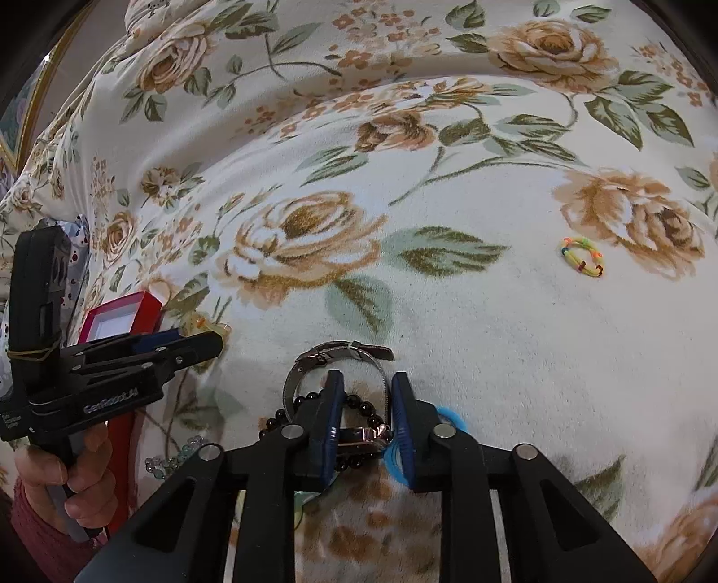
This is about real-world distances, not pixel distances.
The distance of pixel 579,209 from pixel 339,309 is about 7.0 inches.
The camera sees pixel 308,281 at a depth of 7.1 inches.
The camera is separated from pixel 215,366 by 7.0 inches.
